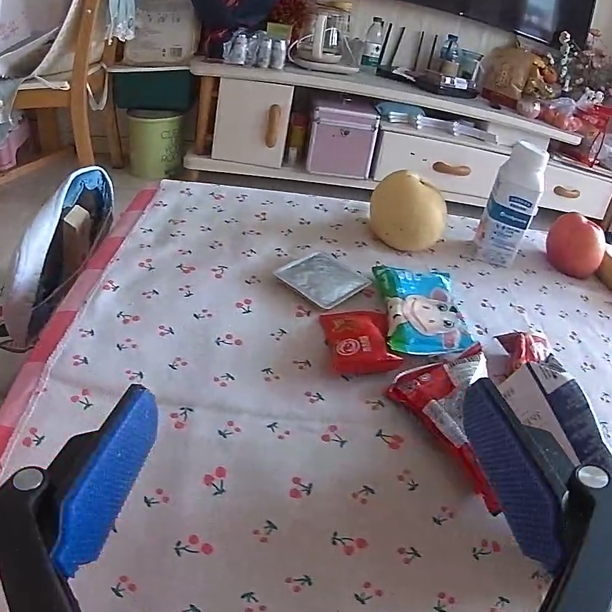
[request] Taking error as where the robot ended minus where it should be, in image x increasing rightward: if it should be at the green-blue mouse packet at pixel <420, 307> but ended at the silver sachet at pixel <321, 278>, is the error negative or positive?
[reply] negative
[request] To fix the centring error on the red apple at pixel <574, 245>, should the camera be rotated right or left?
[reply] right
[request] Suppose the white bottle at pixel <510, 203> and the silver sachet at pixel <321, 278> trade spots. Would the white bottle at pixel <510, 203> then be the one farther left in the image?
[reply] yes
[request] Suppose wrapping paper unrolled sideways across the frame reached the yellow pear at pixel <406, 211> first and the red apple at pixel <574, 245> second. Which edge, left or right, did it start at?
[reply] left
